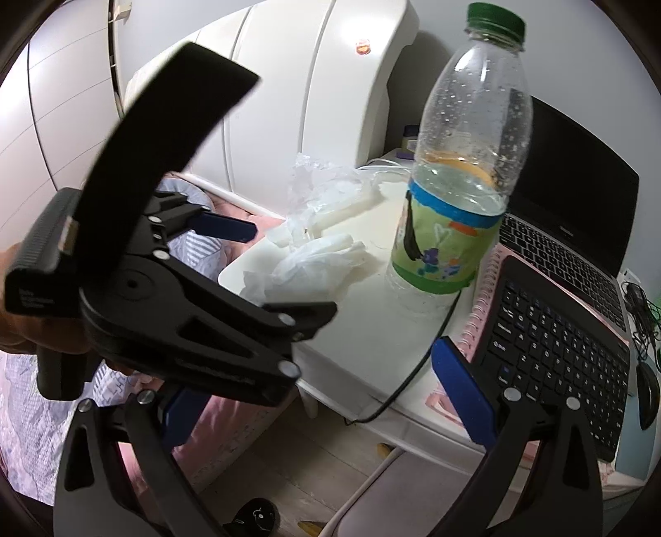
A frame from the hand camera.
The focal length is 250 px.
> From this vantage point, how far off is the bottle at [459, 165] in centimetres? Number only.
10.4
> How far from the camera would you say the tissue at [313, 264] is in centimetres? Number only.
20.0
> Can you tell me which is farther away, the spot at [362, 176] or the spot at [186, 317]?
spot at [362, 176]
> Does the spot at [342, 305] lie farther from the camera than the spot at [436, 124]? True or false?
True.
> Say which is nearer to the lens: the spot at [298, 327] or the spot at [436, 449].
spot at [298, 327]
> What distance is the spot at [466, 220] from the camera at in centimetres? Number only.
11.8
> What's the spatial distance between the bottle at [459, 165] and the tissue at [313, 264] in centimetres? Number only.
13.0
